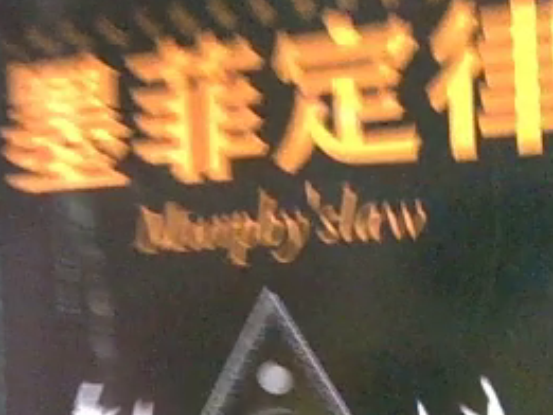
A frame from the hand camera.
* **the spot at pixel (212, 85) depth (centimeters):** 17.7
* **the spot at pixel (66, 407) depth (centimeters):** 18.0
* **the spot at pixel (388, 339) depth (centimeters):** 16.5
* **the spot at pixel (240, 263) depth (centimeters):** 17.3
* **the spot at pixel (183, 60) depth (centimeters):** 17.9
